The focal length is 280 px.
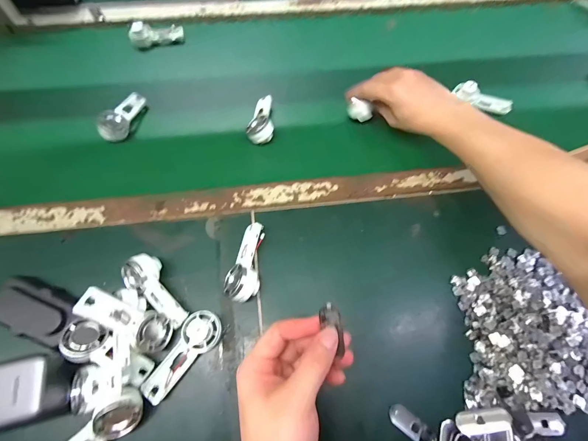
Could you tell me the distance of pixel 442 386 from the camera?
30.1 centimetres

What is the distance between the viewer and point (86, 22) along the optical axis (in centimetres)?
54.0

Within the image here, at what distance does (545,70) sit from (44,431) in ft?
3.016

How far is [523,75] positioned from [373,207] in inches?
18.05

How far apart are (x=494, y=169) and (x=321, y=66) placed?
417 millimetres

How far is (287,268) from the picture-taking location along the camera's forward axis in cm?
34.8

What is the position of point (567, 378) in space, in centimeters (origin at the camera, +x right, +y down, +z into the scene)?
(29.8, 17.2, 30.1)

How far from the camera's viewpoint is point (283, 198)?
384 mm

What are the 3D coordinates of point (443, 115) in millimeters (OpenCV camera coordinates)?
(186, -131, 343)

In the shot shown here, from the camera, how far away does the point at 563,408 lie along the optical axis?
0.291m

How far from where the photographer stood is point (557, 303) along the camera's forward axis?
327 mm

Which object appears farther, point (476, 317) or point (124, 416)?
point (476, 317)

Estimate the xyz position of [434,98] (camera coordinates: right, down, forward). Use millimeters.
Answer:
(179, -156, 353)

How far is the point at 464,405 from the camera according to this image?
290mm

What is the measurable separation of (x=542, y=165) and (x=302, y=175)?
35.4 cm

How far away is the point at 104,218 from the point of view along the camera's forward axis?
14.47 inches

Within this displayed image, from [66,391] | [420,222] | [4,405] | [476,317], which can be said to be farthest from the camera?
[420,222]

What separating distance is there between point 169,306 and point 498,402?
0.359 m

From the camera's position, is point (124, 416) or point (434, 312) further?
point (434, 312)

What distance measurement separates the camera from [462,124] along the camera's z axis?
33.5cm

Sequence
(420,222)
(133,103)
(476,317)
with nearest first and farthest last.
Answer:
(476,317)
(420,222)
(133,103)

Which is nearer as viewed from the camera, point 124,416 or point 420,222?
point 124,416

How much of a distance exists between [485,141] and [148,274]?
1.336 feet
